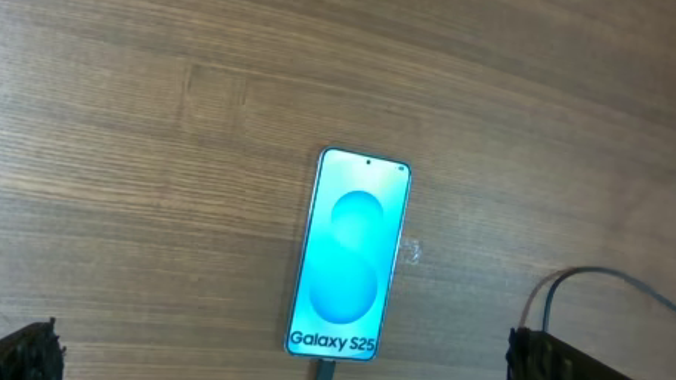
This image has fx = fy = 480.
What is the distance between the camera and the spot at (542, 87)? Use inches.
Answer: Its depth is about 16.1 in.
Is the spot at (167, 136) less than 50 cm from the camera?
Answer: Yes
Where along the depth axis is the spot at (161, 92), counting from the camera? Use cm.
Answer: 29.7 cm from the camera.
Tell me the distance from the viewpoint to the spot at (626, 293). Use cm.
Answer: Its depth is about 45.6 cm.
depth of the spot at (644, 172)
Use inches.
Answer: Looks like 17.9 in.
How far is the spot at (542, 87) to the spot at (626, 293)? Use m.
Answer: They're about 0.205 m apart.
